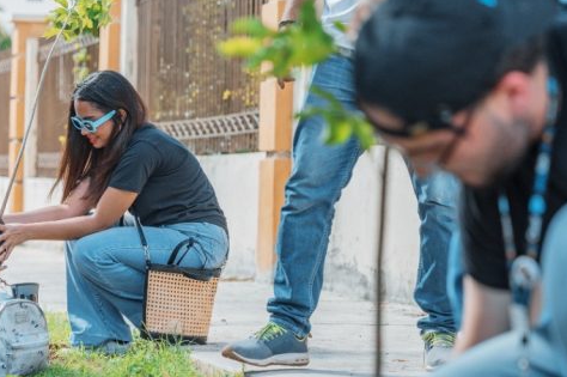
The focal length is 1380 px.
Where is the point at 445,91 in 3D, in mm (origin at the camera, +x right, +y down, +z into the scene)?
(225, -134, 1935)

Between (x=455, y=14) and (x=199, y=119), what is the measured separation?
9.43 m

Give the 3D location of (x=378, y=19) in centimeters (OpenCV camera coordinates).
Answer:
(14, -24, 199)

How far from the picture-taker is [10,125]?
1740 centimetres

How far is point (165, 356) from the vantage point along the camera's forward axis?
17.8 feet

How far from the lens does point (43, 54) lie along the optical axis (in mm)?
15881

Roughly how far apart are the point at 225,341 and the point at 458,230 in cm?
382

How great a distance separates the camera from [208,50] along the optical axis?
10873mm

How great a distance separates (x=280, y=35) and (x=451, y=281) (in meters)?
0.75

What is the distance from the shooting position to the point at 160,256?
5.74 m

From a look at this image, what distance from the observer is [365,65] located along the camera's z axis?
1979 millimetres

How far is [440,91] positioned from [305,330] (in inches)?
126

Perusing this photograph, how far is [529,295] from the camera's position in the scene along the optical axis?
2.36m

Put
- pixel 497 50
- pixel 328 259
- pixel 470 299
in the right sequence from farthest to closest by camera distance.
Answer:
pixel 328 259
pixel 470 299
pixel 497 50

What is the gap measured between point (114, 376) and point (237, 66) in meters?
5.36

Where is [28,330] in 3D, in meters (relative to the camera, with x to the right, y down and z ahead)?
(-0.96, 0.53, 5.12)

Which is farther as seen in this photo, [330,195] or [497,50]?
[330,195]

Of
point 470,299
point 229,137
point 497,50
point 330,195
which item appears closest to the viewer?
point 497,50

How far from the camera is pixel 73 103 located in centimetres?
576

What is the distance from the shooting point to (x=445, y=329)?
4.96 metres

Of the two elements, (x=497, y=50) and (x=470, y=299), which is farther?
(x=470, y=299)

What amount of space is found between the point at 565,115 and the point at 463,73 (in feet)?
0.95
